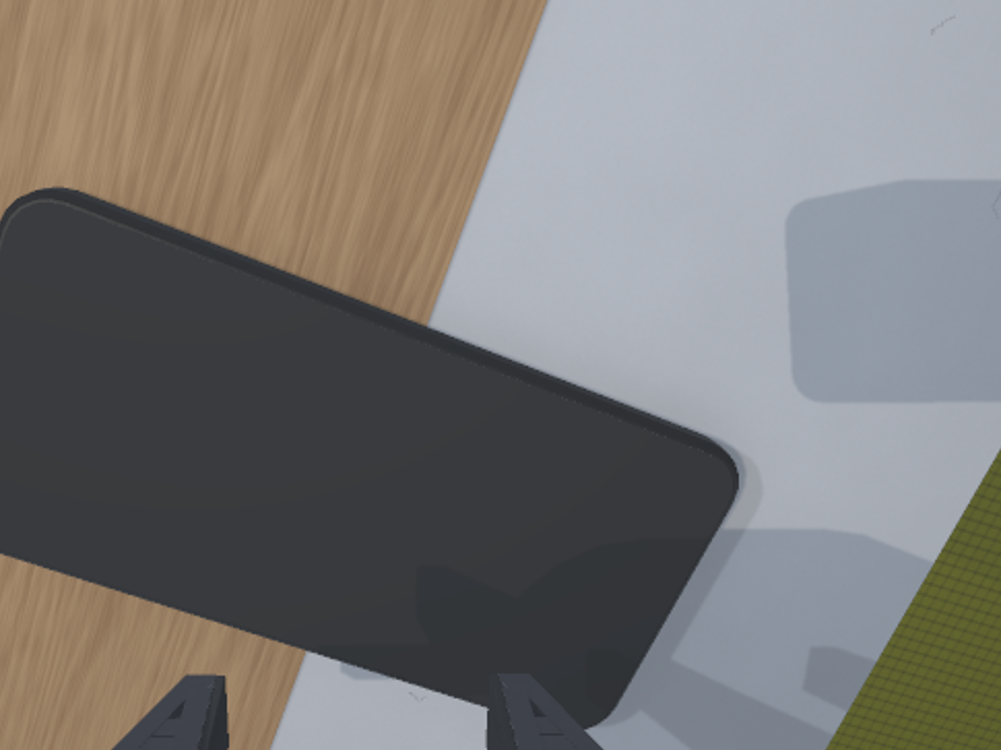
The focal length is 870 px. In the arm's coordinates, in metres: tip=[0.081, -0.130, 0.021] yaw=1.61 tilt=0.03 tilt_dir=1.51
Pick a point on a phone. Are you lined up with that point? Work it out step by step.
Phone: at (312, 463)
Spot straight below the gripper: (349, 508)
Error right in the image ≈ -0.008 m
Error up in the image ≈ 0.010 m
Image right, in the arm's axes = (cos(yaw), sin(yaw)) = (cos(1.61), sin(1.61)) = (-0.039, 0.999)
Image up, in the arm's axes = (-sin(yaw), cos(yaw)) = (-0.999, -0.039)
Move = error right × image right + error up × image up = -0.008 × (-0.039, 0.999) + 0.010 × (-0.999, -0.039) = (-0.010, -0.008) m
New position = tip + move = (0.081, -0.130) + (-0.010, -0.008) = (0.071, -0.138) m
Distance to move = √((-0.010)² + (-0.008)²) = 0.013 m
Lined up (within 0.02 m)? 0.013 < 0.02, so yes
